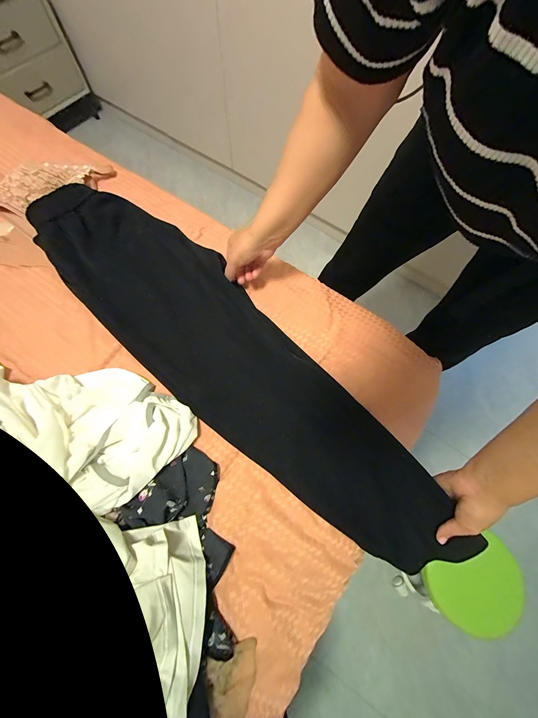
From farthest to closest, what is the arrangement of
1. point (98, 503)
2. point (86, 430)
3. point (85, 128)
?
1. point (85, 128)
2. point (86, 430)
3. point (98, 503)

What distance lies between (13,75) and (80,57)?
0.36 meters

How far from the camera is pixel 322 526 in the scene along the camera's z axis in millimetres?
416

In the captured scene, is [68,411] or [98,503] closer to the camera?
[98,503]

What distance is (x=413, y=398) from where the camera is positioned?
0.49m

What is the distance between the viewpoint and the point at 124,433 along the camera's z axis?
42.4cm

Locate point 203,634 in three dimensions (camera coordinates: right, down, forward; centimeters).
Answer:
(-8.6, 36.1, 33.4)

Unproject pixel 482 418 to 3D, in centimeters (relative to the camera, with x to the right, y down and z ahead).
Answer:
(84.1, 23.6, 100.6)

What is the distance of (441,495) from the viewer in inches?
15.63

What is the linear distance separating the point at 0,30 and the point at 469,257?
221.0 centimetres

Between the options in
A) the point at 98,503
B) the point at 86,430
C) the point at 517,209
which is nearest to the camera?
the point at 517,209

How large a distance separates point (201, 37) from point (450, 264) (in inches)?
59.77

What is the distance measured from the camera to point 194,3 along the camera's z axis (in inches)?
41.01

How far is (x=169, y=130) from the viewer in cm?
137.1

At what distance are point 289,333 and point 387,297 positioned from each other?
85.2cm

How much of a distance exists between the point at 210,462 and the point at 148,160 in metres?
1.69

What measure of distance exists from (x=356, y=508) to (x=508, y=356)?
3.712ft

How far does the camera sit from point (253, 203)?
4.526 feet

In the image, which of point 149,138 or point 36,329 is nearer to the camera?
point 36,329

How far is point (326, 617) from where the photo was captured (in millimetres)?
389

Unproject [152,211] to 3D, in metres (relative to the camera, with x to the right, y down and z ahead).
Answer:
(-0.276, -0.349, 0.603)

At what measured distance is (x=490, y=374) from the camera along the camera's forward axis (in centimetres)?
109.0

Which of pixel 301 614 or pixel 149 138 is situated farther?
pixel 149 138
